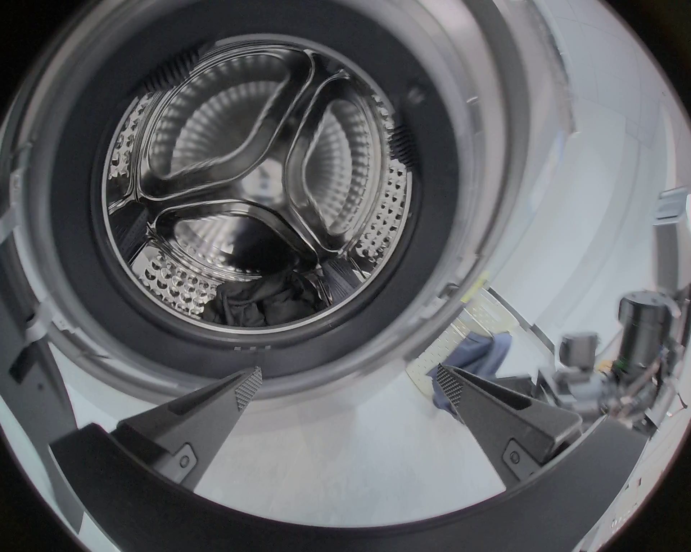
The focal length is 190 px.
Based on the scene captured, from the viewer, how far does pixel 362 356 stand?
22.0 cm

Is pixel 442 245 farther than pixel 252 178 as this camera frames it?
No

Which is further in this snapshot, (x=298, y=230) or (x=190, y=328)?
(x=298, y=230)

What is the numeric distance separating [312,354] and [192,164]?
14.49 inches

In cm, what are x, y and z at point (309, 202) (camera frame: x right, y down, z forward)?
(-7.4, -15.0, 36.6)

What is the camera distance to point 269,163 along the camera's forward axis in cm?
28.2

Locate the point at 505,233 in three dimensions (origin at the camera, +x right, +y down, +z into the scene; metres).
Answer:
(0.185, -0.049, 0.173)

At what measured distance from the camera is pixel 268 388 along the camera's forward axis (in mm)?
195

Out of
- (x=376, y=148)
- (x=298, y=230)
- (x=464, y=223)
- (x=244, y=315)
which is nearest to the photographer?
(x=464, y=223)

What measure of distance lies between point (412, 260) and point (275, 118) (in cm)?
31.5

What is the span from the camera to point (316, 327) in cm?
25.0

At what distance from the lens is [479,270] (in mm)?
203

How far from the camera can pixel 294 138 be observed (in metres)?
0.274

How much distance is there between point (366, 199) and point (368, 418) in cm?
59.9

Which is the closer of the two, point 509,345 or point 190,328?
point 190,328

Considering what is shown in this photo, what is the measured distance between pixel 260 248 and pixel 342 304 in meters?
0.248

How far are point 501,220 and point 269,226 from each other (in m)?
0.386

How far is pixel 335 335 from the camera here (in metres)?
0.239

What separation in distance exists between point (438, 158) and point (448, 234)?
0.061 m

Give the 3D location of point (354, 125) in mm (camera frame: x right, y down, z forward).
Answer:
(18, -290, 302)

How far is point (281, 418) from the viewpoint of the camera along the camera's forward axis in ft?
0.968

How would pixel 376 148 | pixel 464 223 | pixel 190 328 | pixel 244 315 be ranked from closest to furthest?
pixel 464 223 → pixel 190 328 → pixel 244 315 → pixel 376 148

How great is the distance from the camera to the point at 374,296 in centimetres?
24.3
